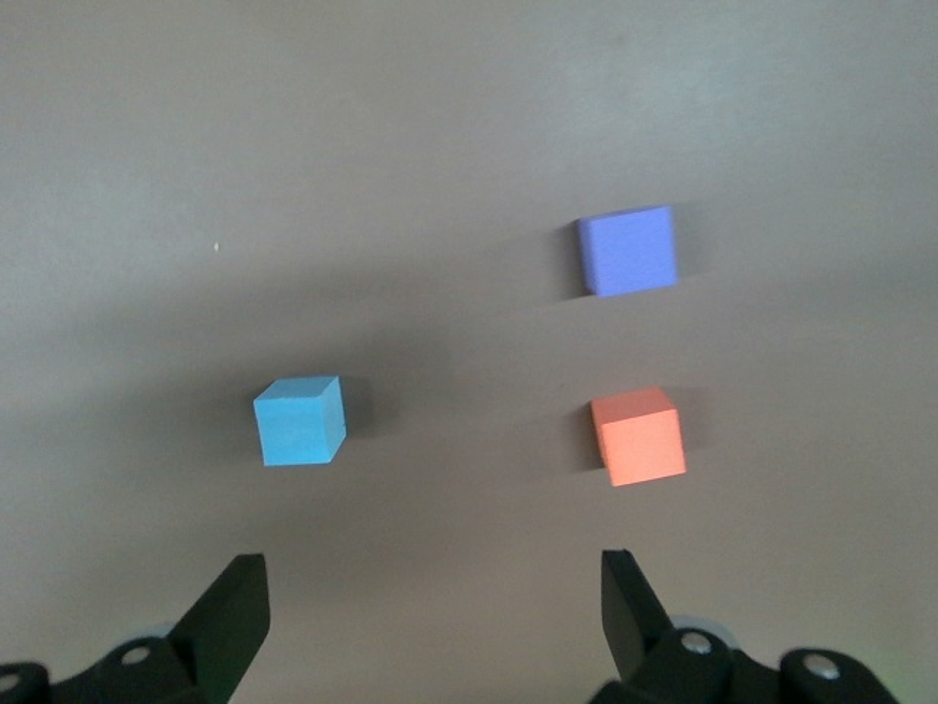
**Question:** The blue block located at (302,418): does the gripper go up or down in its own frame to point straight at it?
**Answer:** down

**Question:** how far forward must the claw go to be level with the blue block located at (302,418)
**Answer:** about 31.2 centimeters

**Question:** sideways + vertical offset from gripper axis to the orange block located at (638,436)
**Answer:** right by 15.2 centimeters and down by 4.5 centimeters

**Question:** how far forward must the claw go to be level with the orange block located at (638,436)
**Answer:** about 30.6 centimeters

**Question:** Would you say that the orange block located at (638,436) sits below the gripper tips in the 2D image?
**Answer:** no

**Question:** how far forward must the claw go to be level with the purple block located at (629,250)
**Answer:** about 27.9 centimeters

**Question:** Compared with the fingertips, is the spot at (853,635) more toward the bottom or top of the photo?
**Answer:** bottom

